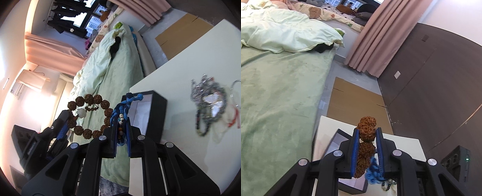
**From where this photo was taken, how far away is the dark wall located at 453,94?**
68.7 cm

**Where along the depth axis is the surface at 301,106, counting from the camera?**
31.7 cm

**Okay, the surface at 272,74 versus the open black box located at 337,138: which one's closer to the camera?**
The open black box located at 337,138

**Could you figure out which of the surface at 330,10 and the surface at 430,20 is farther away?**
The surface at 330,10

